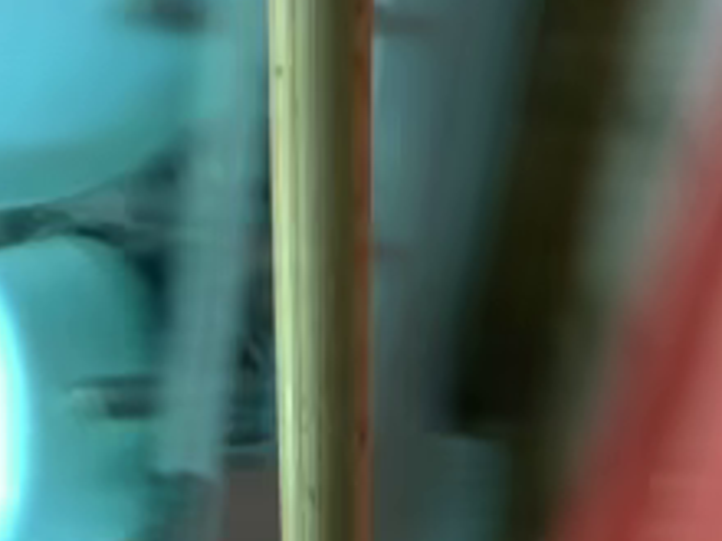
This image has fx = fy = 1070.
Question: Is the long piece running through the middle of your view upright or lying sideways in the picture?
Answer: It appears upright, running from the top edge of the picture to the bottom.

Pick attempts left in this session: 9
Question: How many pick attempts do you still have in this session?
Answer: 9 pick attempts

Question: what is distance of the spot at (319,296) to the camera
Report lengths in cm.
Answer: 7.9 cm.

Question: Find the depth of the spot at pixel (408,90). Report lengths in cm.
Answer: 26.1 cm.

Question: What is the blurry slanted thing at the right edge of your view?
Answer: An unidentified red object

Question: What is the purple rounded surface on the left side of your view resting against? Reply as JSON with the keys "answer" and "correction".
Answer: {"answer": null, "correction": "The rounded surfaces on the left are turquoise, not purple, and what they rest against isn't clear."}

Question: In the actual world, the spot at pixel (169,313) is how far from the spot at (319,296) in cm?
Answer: 26.7 cm.

